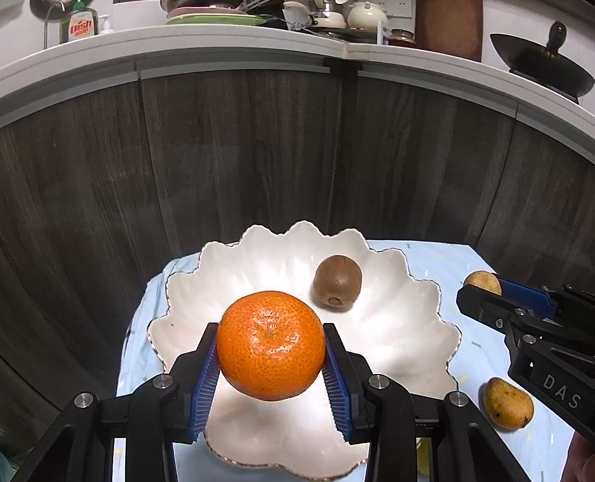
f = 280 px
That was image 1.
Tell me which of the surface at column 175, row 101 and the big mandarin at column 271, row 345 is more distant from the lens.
The surface at column 175, row 101.
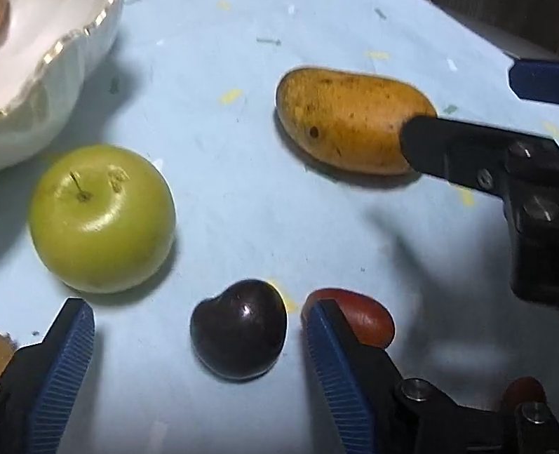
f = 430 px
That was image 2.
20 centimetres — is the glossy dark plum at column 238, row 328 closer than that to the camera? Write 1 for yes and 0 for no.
1
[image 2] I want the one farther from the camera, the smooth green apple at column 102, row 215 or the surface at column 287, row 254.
The surface at column 287, row 254.
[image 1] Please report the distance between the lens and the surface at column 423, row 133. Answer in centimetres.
47.8 centimetres.
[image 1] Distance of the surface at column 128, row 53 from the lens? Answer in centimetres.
23.4 centimetres.
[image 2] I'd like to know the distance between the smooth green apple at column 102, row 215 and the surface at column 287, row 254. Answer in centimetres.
6.8 centimetres.
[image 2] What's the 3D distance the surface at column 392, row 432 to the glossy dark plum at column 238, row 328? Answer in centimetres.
5.4 centimetres.
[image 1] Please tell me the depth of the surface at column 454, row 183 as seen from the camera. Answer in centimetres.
47.3 centimetres.
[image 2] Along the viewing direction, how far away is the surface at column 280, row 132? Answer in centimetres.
19.6 centimetres.
